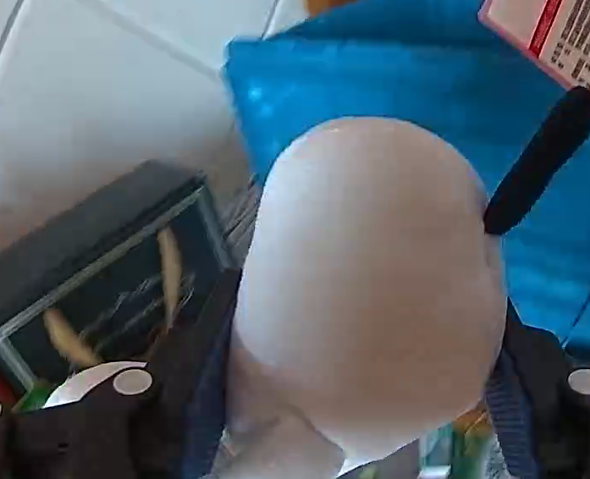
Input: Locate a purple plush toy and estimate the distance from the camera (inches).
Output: I can't see the purple plush toy here.
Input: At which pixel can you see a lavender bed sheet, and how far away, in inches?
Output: This image doesn't seem to have a lavender bed sheet in it.
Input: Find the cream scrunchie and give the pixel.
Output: I can't tell, because I don't see any cream scrunchie.
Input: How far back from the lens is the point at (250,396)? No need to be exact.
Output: 4 inches
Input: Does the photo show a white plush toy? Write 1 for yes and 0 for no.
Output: 1
